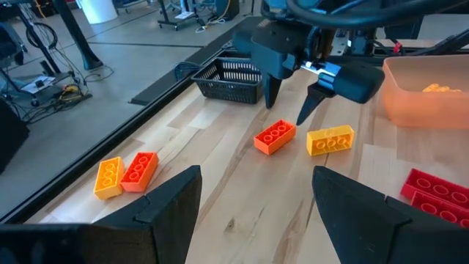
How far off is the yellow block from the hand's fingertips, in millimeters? 266
